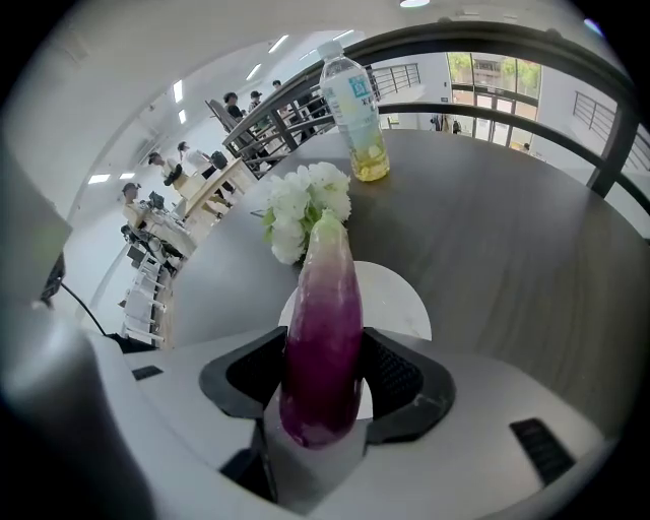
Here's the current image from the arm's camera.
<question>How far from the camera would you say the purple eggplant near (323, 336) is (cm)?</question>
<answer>around 7 cm</answer>
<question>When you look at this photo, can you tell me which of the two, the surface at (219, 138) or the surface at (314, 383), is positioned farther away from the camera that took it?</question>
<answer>the surface at (219, 138)</answer>
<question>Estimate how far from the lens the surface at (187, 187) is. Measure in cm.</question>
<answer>around 164 cm</answer>
